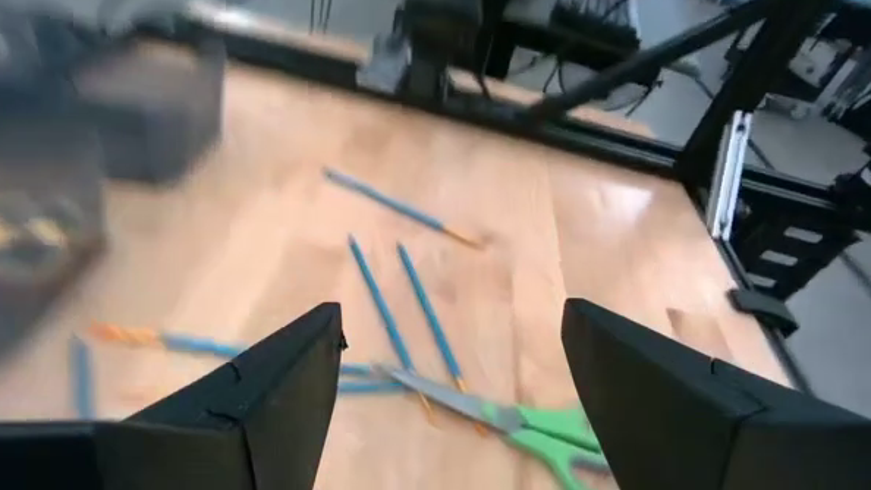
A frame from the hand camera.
The green-handled scissors @ (534, 427) lies to the gripper's right.
On the wrist cam picture, the green-handled scissors @ (534, 427) is away from where the fingers aim, vertically, by 15.9 cm down.
The green-handled scissors @ (534, 427) lies ahead of the gripper tips, along the gripper axis, by 13.8 cm.
